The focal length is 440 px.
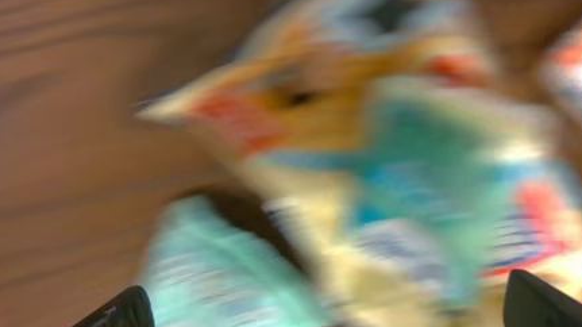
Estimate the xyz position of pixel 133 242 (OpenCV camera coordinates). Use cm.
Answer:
(-7.0, 3.5, 20.1)

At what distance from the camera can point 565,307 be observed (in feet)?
0.23

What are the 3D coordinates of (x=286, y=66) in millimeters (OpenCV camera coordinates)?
(-1, -43, 194)

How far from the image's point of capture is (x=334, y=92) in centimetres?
19.3

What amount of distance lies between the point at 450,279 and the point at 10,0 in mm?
236

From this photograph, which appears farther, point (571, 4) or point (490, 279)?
point (571, 4)

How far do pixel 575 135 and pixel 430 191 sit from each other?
0.09 meters

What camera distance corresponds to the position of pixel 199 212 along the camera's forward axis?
0.661 feet

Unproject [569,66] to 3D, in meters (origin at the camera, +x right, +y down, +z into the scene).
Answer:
(0.123, -0.043, 0.185)

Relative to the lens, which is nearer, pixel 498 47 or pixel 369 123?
pixel 369 123

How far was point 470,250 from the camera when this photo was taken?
184mm

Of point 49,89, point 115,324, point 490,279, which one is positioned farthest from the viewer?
point 49,89

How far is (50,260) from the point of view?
0.20 m

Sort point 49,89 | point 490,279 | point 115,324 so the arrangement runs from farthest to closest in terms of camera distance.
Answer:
point 49,89
point 490,279
point 115,324

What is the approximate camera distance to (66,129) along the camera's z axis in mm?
205

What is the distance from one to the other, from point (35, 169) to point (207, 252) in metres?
0.09

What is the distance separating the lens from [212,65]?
20.9cm

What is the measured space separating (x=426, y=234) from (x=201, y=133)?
0.11 m

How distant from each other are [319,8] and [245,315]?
0.14 m

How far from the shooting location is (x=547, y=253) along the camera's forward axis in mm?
185

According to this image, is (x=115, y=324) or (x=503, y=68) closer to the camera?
(x=115, y=324)

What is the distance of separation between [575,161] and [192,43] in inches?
7.74

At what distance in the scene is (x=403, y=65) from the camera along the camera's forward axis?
19.3cm
